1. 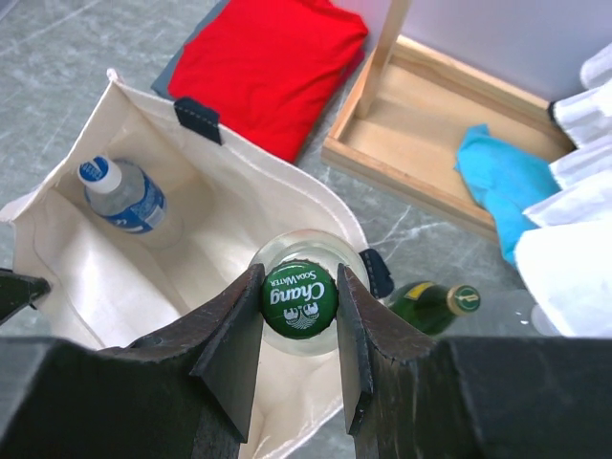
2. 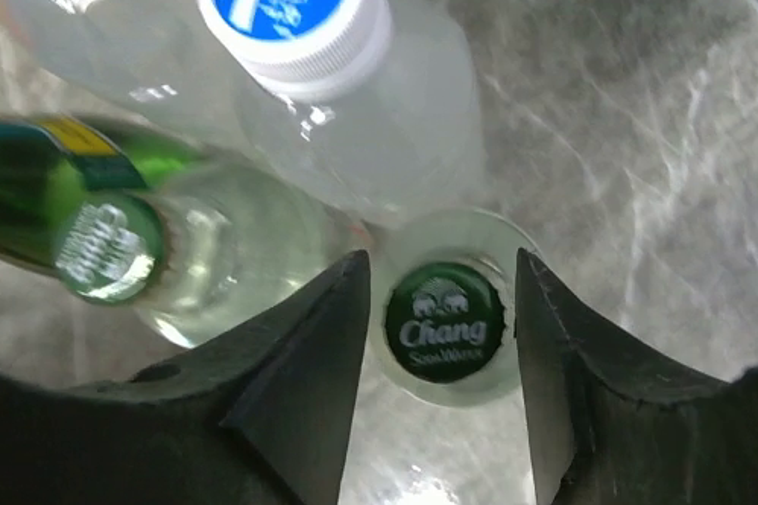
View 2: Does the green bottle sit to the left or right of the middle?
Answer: left
